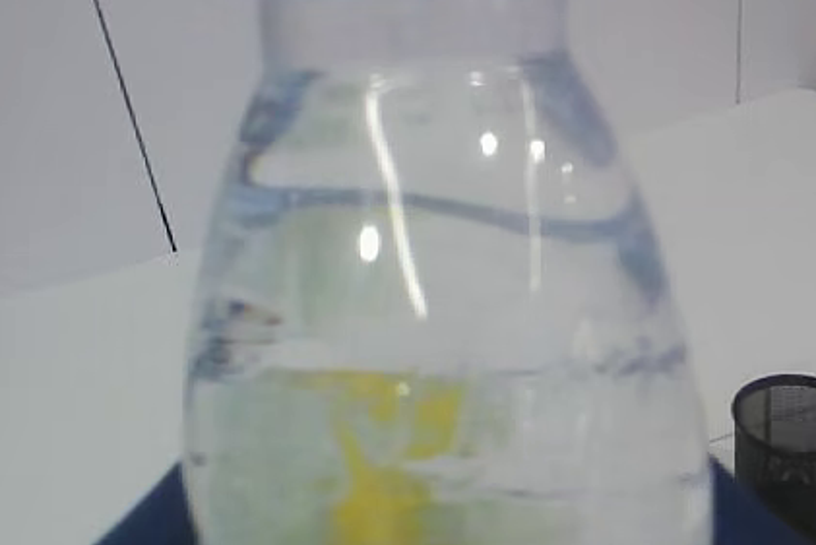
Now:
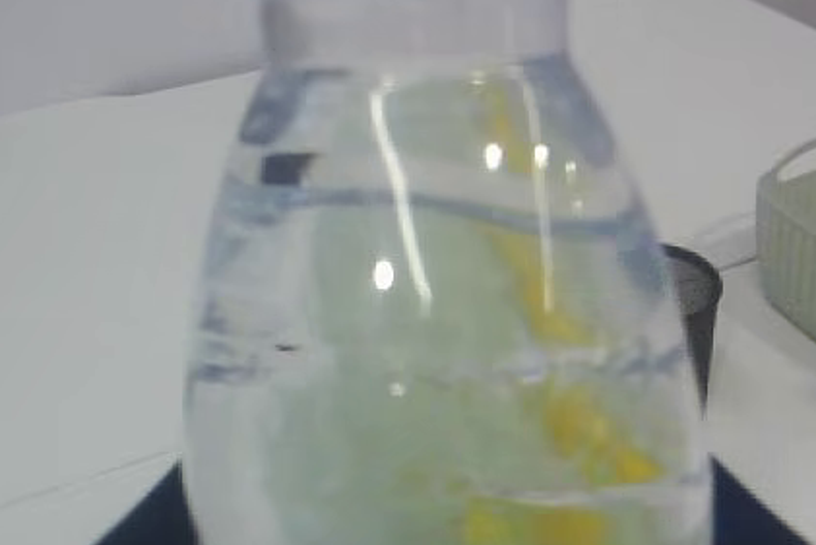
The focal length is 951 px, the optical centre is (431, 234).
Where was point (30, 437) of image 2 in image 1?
out of view
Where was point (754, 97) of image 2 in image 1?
out of view
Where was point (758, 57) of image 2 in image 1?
out of view
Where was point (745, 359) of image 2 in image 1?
out of view
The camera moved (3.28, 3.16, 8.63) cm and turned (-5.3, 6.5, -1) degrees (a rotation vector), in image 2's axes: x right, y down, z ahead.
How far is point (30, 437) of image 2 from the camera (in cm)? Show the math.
In image 1: out of view, so can't triangulate
Depth ≈ 65.2 cm
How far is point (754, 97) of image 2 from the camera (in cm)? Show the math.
In image 1: out of view, so can't triangulate
Depth ≈ 98.3 cm
